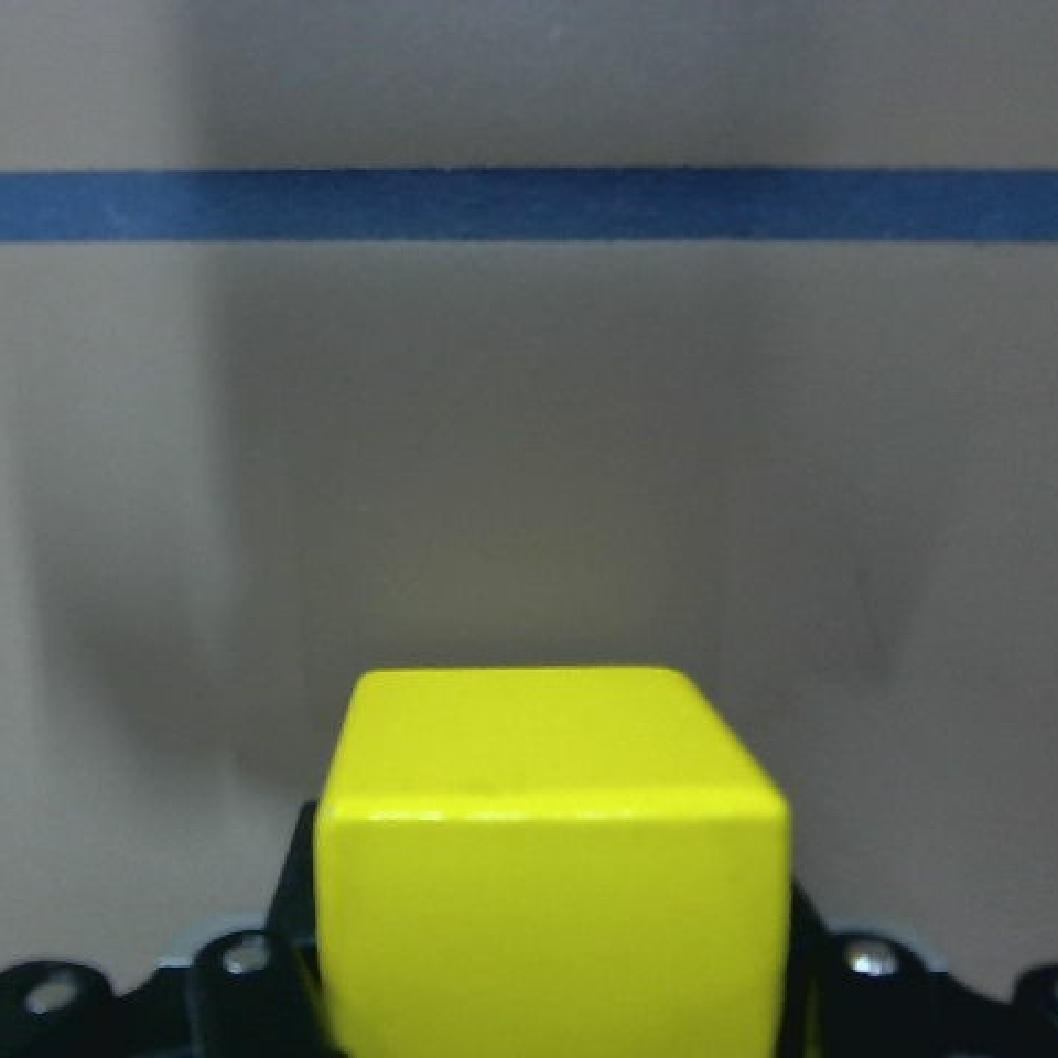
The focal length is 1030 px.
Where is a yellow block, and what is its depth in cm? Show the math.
Pixel: (554, 847)
Opposite edges: (316, 862), (787, 862)
Size in pixels = 787 − 316 = 471 px
True size ≈ 5.1 cm
Depth = focal length × true size ÷ size in pixels = 1030 × 5.1 ÷ 471 = 11.2 cm
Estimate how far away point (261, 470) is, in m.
0.16
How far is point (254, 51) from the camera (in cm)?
14.5
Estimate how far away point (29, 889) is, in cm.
17.3
